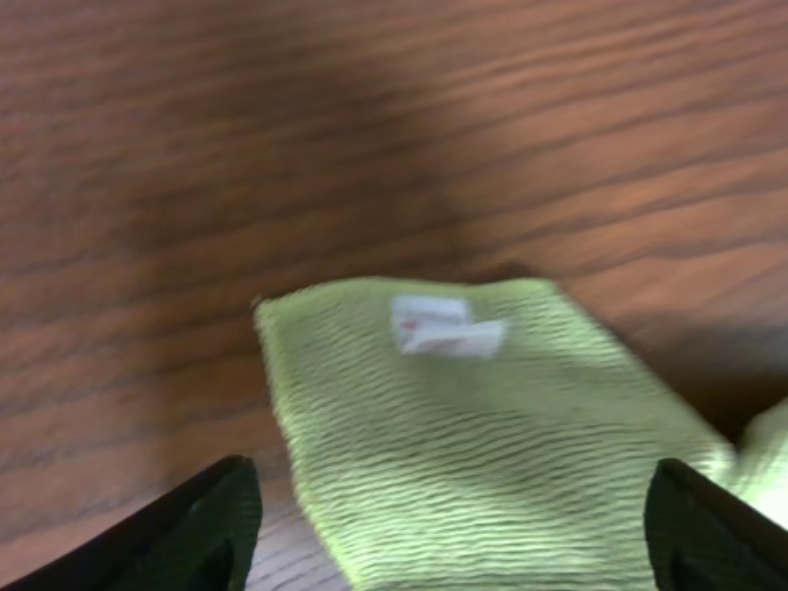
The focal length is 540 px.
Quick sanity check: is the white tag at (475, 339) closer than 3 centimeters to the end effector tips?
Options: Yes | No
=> No
